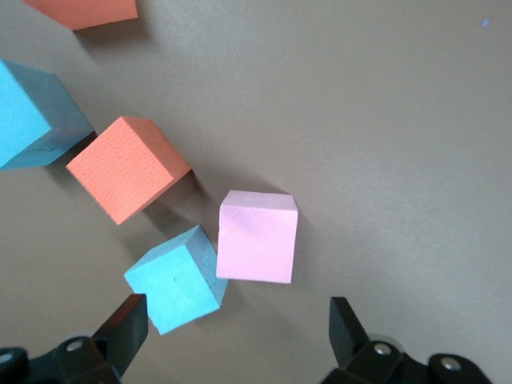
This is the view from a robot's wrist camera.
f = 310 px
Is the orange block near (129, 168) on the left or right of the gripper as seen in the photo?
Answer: Left, that's it.
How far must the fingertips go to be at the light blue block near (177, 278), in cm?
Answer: Approximately 10.5 cm.
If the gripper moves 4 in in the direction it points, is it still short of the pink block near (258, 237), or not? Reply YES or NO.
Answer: NO
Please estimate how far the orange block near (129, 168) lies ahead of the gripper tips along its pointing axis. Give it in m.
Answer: 0.076 m from the fingertips.
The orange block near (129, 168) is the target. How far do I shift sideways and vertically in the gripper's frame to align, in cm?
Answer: Move 8.7 cm to the left and 7.6 cm up.
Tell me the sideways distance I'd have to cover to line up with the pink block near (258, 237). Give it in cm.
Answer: 1.0 cm to the right, roughly.
